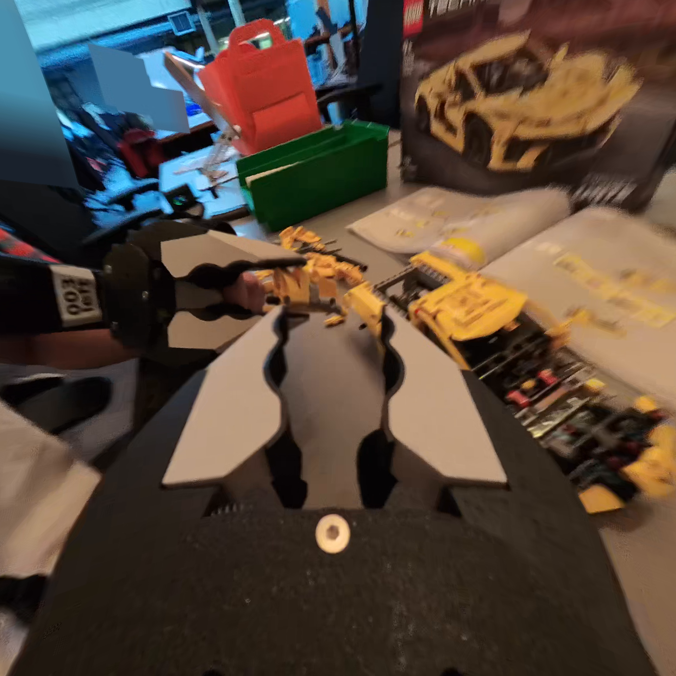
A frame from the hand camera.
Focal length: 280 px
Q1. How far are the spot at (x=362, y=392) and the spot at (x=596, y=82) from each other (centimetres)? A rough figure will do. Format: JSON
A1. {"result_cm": 43}

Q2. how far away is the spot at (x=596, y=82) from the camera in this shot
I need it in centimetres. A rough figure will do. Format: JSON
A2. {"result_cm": 31}

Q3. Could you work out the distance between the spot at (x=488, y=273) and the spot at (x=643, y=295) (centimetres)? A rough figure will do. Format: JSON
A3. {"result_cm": 13}

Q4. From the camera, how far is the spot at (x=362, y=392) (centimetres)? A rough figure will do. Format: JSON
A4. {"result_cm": 27}

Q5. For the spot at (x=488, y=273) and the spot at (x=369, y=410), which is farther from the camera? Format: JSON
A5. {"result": "spot at (x=488, y=273)"}

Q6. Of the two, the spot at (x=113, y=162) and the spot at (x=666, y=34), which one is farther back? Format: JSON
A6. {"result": "spot at (x=113, y=162)"}

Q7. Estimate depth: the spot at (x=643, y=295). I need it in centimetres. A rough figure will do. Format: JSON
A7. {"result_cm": 26}

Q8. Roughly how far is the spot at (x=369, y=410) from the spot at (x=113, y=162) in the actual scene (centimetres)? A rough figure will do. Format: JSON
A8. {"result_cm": 573}

